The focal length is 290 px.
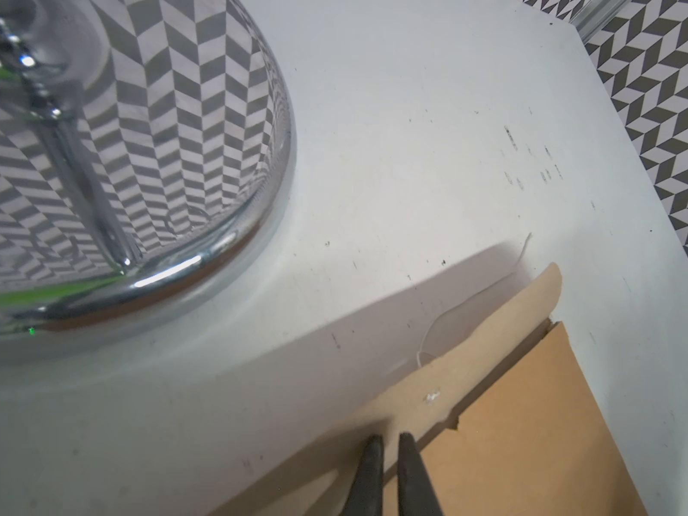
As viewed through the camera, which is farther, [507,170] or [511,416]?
[507,170]

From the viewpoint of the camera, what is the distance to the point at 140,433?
87mm

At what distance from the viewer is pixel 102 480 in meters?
0.08

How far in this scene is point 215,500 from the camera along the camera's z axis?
8.8cm

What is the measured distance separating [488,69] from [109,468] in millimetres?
350

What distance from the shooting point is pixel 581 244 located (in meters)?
0.24

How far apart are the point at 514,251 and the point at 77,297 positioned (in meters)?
0.22

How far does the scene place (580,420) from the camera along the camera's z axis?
5.94 inches

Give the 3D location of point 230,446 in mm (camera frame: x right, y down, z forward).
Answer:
(-36, 57, 94)

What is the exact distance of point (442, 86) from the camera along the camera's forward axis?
0.22m

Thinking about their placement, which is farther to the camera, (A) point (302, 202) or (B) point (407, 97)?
(B) point (407, 97)

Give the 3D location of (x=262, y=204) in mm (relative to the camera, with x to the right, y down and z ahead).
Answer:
(-28, -17, 106)

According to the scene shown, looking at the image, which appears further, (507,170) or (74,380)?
(507,170)

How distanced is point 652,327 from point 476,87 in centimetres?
27.4

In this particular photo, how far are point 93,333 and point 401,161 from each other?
155mm

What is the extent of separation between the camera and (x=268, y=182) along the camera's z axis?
0.11 m

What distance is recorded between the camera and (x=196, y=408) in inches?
3.68
